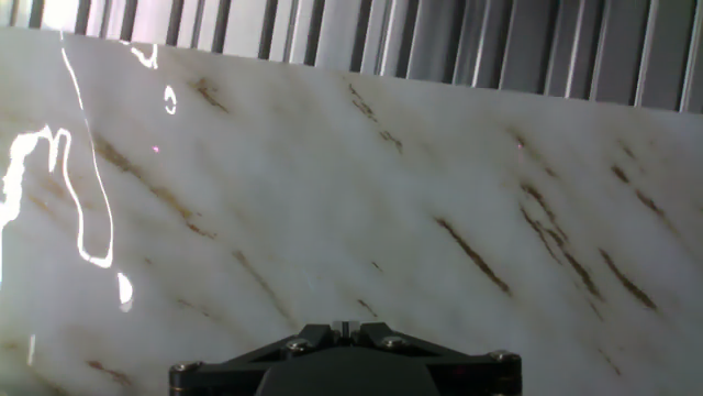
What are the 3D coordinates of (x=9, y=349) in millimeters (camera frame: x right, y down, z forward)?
(-301, 136, 433)

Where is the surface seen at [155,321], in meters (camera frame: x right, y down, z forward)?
(-0.173, 0.111, 0.431)

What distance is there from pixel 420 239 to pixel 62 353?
0.326 m

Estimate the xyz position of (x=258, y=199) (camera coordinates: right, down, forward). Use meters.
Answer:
(-0.083, 0.005, 0.430)

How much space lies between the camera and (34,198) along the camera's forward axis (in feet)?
1.416

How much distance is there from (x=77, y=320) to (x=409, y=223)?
11.78 inches

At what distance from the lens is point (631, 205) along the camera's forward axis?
0.427 meters

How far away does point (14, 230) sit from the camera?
0.432 metres

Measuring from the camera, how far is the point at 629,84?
0.427 metres

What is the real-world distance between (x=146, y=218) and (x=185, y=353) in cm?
12.2

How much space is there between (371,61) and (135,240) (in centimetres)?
25.7

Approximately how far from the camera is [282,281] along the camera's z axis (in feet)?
1.411

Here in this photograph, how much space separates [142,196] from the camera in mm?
431

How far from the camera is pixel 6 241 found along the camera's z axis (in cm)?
43.2

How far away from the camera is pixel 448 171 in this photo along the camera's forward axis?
428 mm

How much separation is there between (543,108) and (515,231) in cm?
10.8

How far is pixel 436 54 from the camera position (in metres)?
0.430

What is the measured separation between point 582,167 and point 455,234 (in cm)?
12.3
